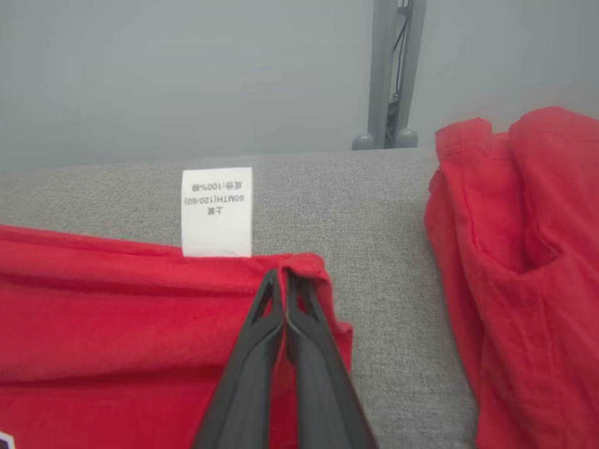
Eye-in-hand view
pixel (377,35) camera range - 480 mm.
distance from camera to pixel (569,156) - 138 mm.
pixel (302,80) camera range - 526 mm.
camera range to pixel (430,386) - 131 mm.
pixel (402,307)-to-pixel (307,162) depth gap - 135 mm.
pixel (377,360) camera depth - 141 mm.
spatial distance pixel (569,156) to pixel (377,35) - 422 mm.
